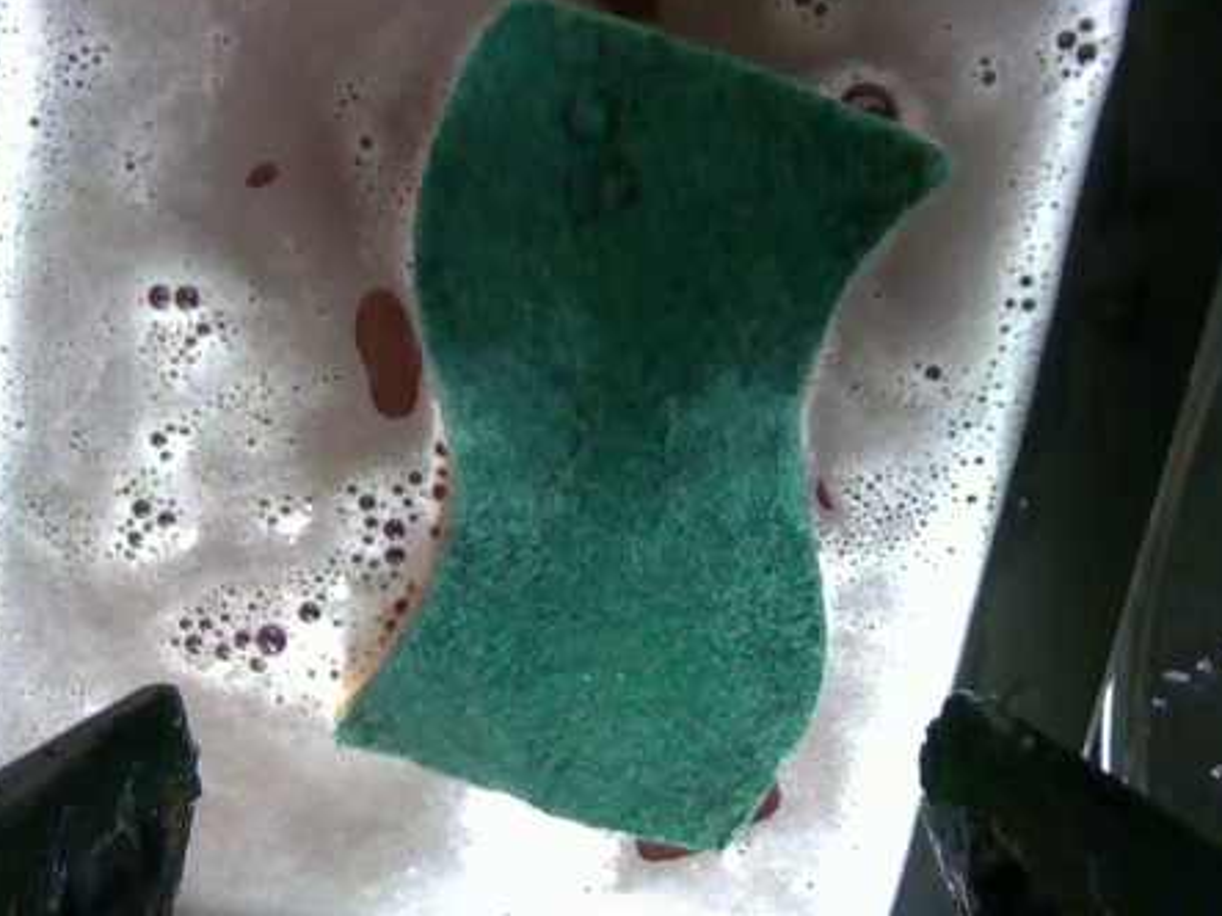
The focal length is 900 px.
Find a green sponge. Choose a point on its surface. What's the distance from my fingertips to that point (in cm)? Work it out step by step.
Where the fingertips would meet: pixel (551, 738), depth ≈ 9.5 cm
Green sponge: pixel (638, 420), depth ≈ 12.9 cm
Forward = object depth − fingertip depth = 12.9 − 9.5 = 3.4 cm
Right of the fingertips ≈ 1.2 cm
Down from the fingertips ≈ -3.4 cm
Total distance = √(forward² + right² + down²) = √(3.4² + 1.2² + (-3.4)²) = 5.0 cm
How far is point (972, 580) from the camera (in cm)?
15.3
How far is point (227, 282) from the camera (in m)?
0.143
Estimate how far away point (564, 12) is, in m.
0.119
